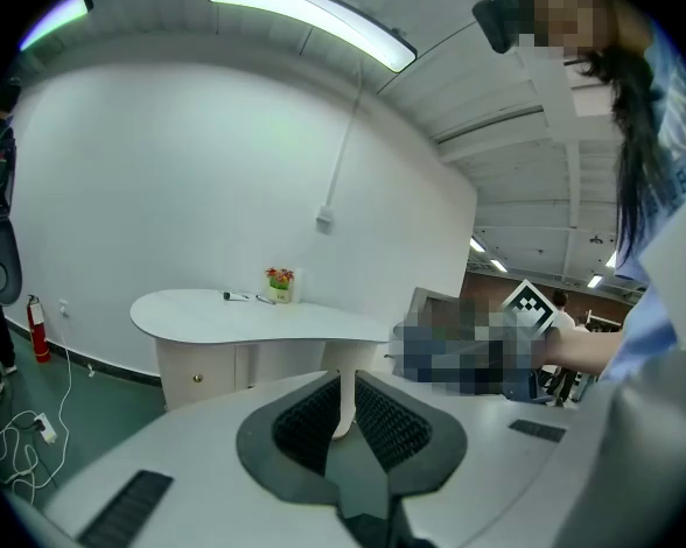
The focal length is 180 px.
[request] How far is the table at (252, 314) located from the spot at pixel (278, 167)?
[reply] Around 0.863 m
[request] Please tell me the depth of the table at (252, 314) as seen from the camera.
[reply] Around 0.697 m
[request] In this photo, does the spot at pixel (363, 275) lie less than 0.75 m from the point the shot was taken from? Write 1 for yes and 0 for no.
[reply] 0
